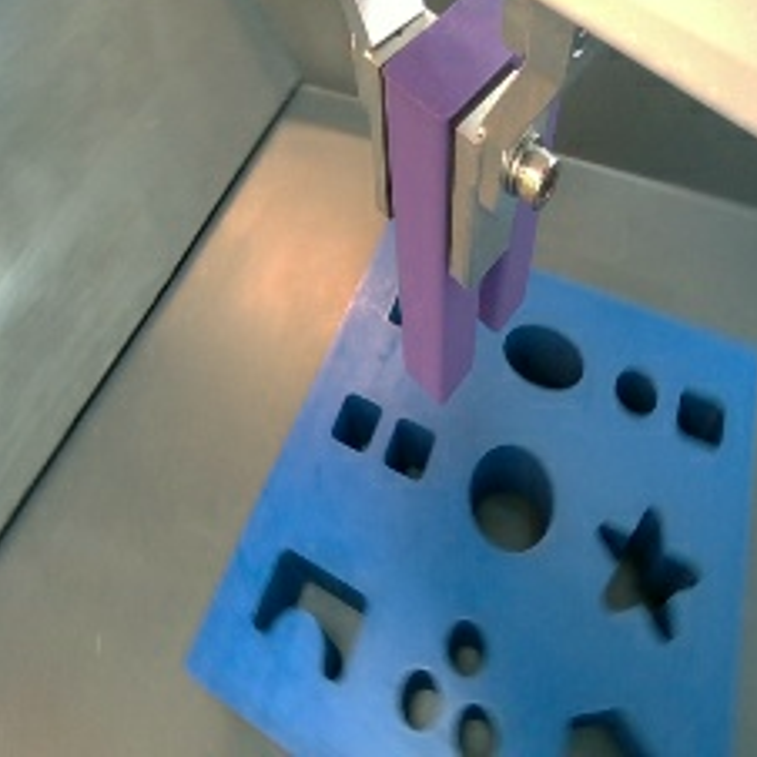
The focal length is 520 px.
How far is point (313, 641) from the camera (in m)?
0.241
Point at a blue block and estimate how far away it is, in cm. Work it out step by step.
Pixel: (547, 557)
Edges: (265, 491), (746, 527)
Span in the image = √((746 − 265)² + (527 − 491)²) = 482 px
Real span ≈ 23.7 cm
Depth = focal length × real span / span in the image = 520 × 23.7 / 482 = 25.6 cm
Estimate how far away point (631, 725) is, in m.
0.216
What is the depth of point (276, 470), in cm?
28.0
